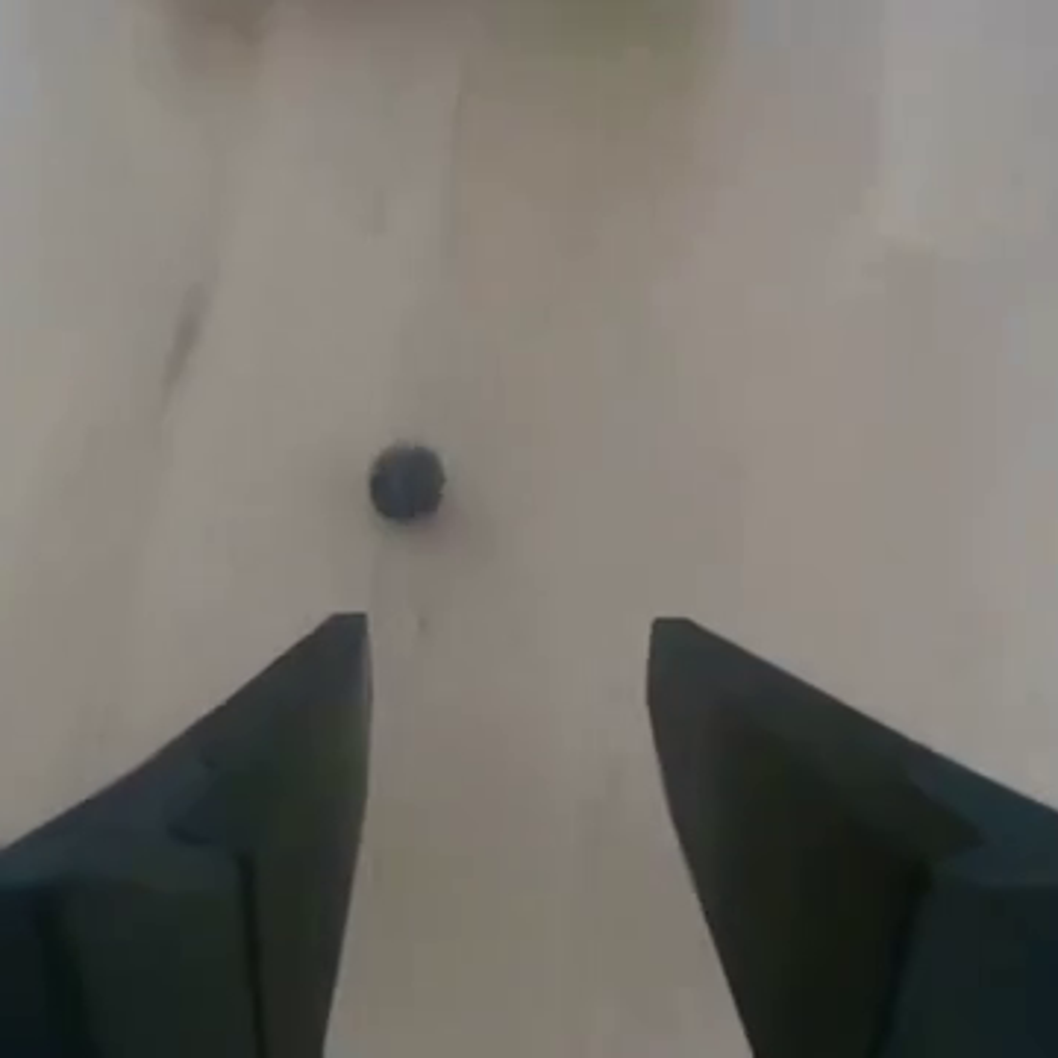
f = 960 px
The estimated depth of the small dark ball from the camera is 19.6 centimeters.
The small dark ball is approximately 1.5 centimeters in width.
